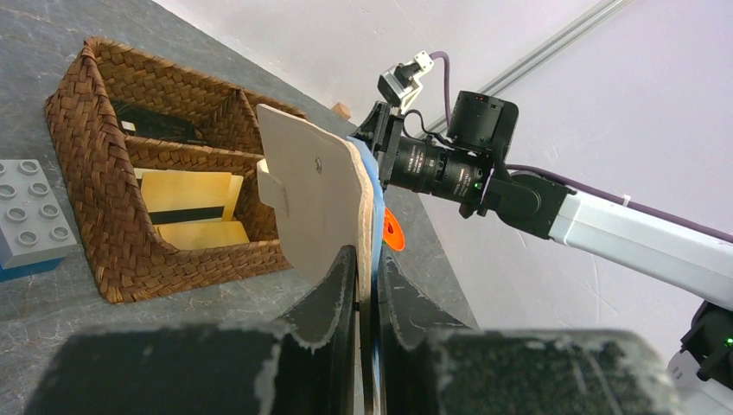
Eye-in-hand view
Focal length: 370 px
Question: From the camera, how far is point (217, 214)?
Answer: From where the picture was taken, point (217, 214) is about 366 mm away.

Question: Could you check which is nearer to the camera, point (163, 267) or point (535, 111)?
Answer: Comparing point (163, 267) and point (535, 111), the smaller distance from the camera belongs to point (163, 267).

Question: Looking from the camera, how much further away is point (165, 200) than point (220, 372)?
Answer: From the viewpoint, point (165, 200) is farther than point (220, 372) by approximately 282 mm.

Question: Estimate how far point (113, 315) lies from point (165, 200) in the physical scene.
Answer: The distance of point (165, 200) from point (113, 315) is about 98 mm.

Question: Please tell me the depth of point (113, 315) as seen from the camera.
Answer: Point (113, 315) has a depth from the camera of 263 mm.

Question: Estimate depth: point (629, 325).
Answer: The image puts point (629, 325) at a depth of 686 mm.

